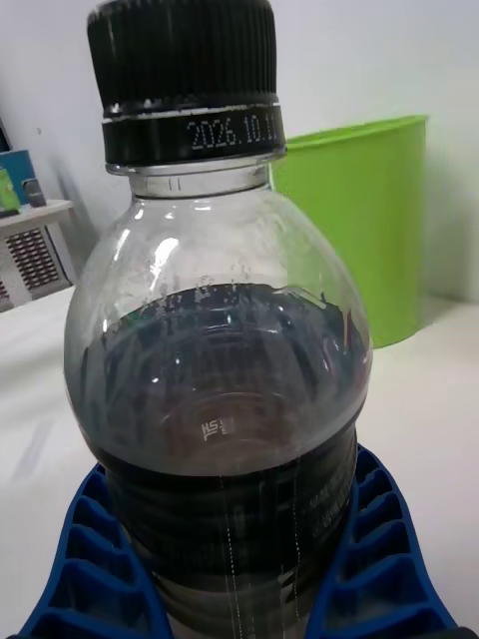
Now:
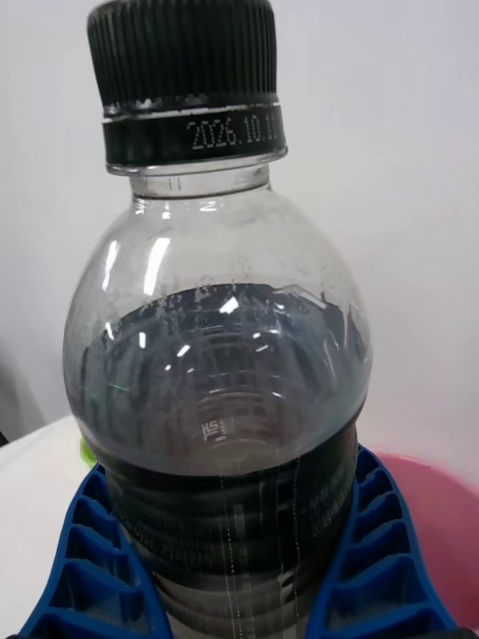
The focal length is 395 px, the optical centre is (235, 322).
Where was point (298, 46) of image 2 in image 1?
out of view
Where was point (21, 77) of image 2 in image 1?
out of view
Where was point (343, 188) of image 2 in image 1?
out of view
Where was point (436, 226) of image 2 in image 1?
out of view
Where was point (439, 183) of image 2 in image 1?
out of view
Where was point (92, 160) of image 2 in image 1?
out of view
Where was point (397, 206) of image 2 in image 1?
out of view
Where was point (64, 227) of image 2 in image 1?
out of view
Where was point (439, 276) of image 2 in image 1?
out of view
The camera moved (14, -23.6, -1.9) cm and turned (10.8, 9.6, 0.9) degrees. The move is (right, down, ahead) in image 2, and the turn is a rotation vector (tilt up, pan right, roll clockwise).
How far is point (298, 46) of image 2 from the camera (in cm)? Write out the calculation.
Match in image 1: out of view, so can't triangulate
Depth by eye ≈ 34.6 cm
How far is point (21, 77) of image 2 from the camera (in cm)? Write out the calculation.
Match in image 1: out of view, so can't triangulate
Depth by eye ≈ 62.7 cm
